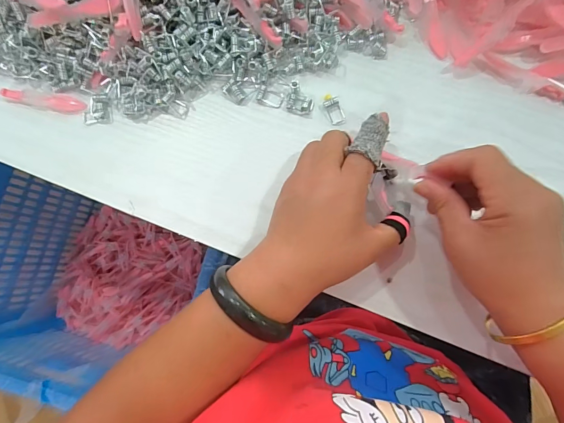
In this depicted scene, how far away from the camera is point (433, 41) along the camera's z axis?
313 mm

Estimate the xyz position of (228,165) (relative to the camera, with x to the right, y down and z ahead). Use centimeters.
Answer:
(-4.8, -4.1, 31.0)

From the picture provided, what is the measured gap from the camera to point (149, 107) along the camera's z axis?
316 mm

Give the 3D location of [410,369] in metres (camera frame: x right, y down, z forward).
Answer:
(0.121, 0.149, 0.328)

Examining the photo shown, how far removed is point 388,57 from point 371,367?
0.282 meters

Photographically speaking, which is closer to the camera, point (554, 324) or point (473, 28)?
point (554, 324)

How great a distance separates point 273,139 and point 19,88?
0.247m

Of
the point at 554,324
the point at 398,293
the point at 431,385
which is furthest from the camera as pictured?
the point at 431,385

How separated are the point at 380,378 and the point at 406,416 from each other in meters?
0.093

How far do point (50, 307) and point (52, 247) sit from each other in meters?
0.155

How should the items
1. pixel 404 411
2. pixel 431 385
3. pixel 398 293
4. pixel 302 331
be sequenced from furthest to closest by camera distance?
pixel 302 331 → pixel 431 385 → pixel 398 293 → pixel 404 411

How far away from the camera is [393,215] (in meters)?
0.264

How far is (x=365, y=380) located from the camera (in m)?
0.301

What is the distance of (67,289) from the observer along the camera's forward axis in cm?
91.9

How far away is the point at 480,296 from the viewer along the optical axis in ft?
0.721

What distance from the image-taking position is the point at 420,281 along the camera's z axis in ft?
0.932

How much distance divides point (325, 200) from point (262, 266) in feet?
0.208

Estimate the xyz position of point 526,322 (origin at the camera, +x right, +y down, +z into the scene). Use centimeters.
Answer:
(14.5, 6.6, 20.5)

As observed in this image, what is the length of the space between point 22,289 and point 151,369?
79.0 centimetres

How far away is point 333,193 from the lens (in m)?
0.236

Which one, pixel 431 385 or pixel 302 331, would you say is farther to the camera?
pixel 302 331

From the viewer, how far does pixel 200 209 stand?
12.00 inches

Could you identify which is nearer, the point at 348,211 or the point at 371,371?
the point at 348,211
